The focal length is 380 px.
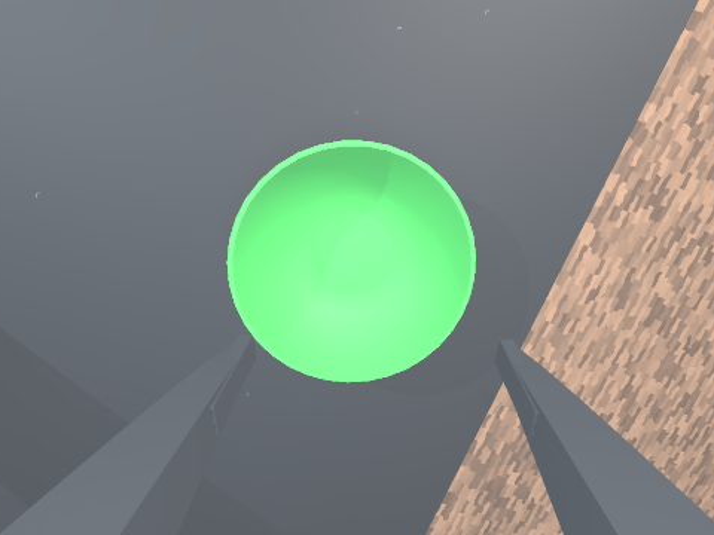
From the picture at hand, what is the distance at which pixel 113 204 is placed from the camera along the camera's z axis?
0.263 meters

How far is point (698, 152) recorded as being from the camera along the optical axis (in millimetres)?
971

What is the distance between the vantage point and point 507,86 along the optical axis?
26.1 centimetres

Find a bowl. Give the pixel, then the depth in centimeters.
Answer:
[351,260], 27.8 centimeters

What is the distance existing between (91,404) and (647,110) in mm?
1254

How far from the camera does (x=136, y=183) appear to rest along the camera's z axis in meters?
0.261

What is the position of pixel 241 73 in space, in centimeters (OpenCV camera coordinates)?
(-7.3, -12.4, 25.0)

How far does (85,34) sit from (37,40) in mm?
27

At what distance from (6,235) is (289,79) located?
210mm

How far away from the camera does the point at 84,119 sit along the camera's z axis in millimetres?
251

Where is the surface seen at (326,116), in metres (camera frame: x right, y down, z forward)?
(-0.020, -0.101, 0.258)

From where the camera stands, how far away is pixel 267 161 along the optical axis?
263mm

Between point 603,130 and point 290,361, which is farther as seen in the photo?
point 603,130

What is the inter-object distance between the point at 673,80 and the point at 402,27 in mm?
1083

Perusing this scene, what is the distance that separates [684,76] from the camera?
0.924 m

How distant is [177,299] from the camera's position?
11.03 inches
